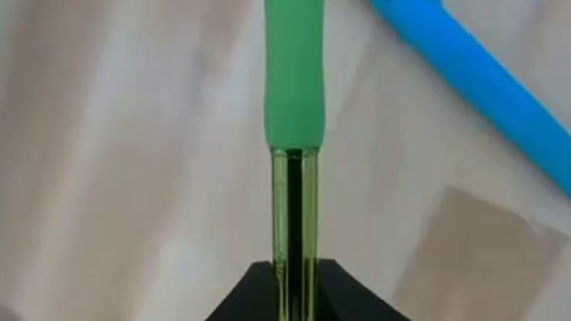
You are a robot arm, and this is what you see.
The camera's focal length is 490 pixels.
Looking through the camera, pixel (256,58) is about 174 millimeters away.
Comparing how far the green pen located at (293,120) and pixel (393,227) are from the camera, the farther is pixel (393,227).
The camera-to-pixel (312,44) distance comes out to 90 millimeters.
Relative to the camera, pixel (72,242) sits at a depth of 187 millimeters.
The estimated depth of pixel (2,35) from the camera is 179 millimeters.
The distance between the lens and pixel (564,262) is 174 millimeters.
